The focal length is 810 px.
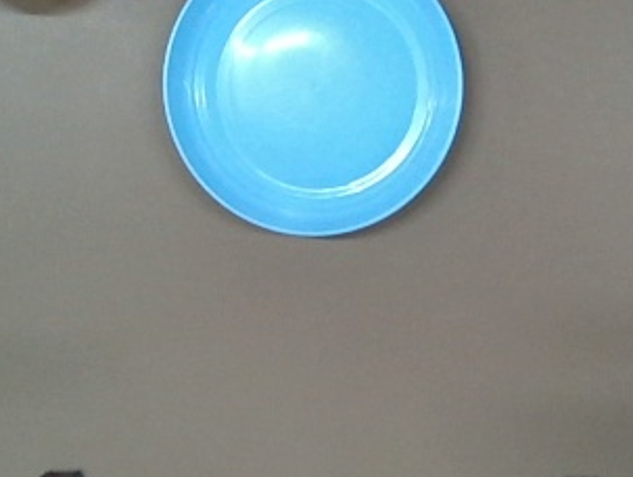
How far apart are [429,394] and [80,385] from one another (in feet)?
0.830

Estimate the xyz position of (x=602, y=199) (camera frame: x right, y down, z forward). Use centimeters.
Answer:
(19.7, -2.6, 54.0)

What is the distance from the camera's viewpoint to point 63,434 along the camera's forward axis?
615mm

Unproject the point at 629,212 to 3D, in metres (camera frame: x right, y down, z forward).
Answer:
(0.215, -0.018, 0.539)

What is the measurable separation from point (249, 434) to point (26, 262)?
0.664ft

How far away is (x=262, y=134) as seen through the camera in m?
0.558

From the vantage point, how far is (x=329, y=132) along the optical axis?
553 millimetres

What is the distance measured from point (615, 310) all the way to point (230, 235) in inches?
10.78

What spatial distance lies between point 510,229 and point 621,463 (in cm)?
18.6

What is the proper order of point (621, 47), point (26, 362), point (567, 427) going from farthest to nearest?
point (26, 362), point (567, 427), point (621, 47)

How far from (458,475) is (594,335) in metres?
0.140

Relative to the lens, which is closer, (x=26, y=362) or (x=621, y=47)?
(x=621, y=47)

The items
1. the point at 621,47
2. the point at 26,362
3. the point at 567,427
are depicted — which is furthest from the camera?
the point at 26,362

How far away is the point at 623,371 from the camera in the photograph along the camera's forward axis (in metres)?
0.554

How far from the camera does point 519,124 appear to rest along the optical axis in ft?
1.775

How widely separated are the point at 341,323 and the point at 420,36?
0.206 m

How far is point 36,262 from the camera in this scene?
23.59 inches

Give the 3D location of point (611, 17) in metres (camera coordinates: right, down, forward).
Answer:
(0.198, -0.148, 0.523)

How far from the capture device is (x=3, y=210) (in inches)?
23.51

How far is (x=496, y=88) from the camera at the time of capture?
21.26 inches

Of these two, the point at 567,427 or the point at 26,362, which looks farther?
the point at 26,362

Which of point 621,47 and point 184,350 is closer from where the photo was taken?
point 621,47

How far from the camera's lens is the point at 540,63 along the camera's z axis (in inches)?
21.01
